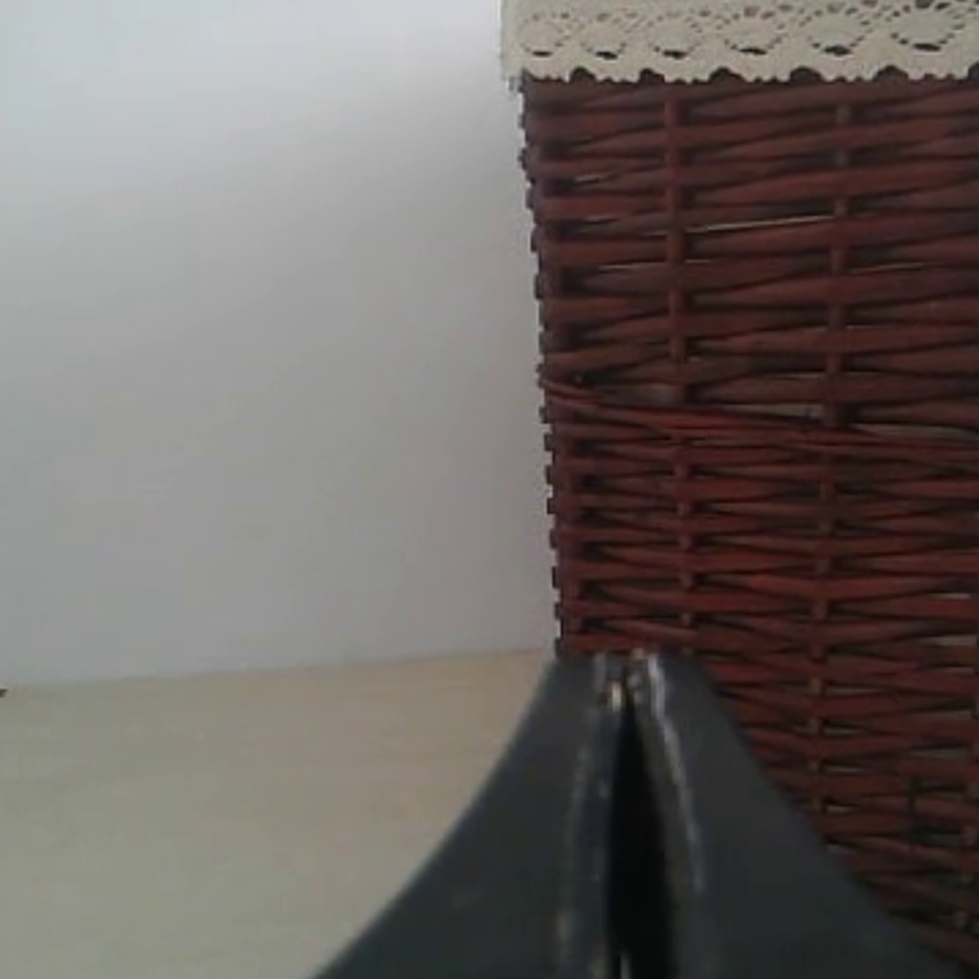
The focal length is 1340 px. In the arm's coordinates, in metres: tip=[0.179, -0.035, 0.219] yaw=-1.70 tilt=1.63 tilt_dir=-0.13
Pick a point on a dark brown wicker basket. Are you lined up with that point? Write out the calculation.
Dark brown wicker basket: pixel (950, 512)
Where the gripper would land, going straight down: below the picture
Error right in the picture ≈ 0.087 m
Error up in the picture ≈ 0.236 m
Picture right, in the arm's axes = (cos(yaw), sin(yaw)) = (cos(-1.70), sin(-1.70)) = (-0.129, -0.992)
Picture up, in the arm's axes = (-sin(yaw), cos(yaw)) = (0.992, -0.129)
Move = error right * picture right + error up * picture up = 0.087 * (-0.129, -0.992) + 0.236 * (0.992, -0.129) = (0.223, -0.117) m
Goal = tip + move = (0.179, -0.035) + (0.223, -0.117) = (0.402, -0.152) m
Length of the move = sqrt(0.223^2 + (-0.117)^2) = 0.252 m
Lined up (within 0.02 m)? 0.252 >= 0.02, so no
